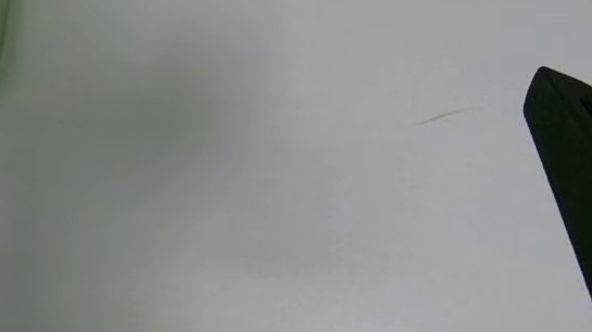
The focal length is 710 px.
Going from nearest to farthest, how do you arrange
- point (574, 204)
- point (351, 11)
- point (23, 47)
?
1. point (574, 204)
2. point (23, 47)
3. point (351, 11)

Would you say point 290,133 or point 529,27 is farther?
point 529,27

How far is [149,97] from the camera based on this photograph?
1.043 ft

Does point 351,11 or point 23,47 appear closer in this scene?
point 23,47

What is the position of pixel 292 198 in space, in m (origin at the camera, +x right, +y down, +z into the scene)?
(-0.003, 0.014, 0.325)

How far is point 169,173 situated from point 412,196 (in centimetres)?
11.1

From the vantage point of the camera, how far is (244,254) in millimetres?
320

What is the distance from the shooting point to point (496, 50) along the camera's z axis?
0.35 meters

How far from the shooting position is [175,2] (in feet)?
1.06

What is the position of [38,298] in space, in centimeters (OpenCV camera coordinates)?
(-11.4, 5.9, 30.4)

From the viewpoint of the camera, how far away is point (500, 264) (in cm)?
33.8

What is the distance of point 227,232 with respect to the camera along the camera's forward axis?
319mm

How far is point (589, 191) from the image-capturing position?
0.336 ft

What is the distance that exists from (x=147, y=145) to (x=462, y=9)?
0.533 ft

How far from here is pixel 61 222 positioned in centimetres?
30.7

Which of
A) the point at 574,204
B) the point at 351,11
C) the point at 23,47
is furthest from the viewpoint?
the point at 351,11

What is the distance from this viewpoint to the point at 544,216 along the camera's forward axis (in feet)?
1.13

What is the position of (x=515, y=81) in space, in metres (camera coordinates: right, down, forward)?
(0.101, -0.040, 0.346)

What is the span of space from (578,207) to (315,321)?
22.9 centimetres

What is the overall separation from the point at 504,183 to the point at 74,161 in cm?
19.7

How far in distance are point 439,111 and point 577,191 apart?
23.7 centimetres

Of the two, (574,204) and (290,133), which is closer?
(574,204)

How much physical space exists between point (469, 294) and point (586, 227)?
0.24 m
